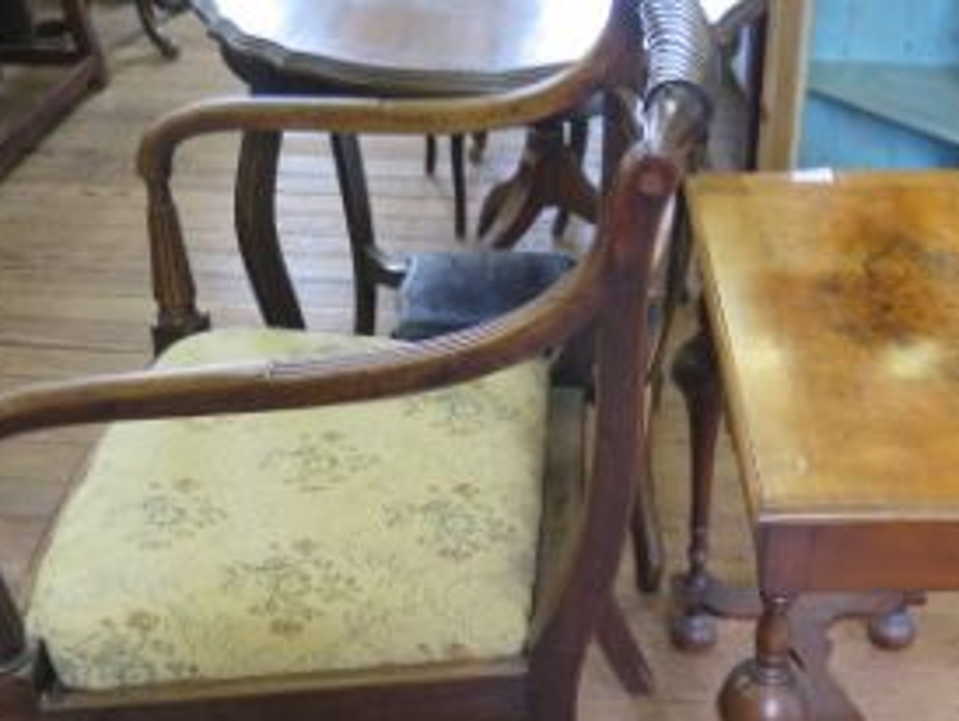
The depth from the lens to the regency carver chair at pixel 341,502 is 1.66 m.
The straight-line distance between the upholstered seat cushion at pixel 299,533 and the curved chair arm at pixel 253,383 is 0.22 m.
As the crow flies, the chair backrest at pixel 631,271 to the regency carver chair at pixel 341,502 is 0.39 m.
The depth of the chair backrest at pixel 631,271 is 1.40 m.
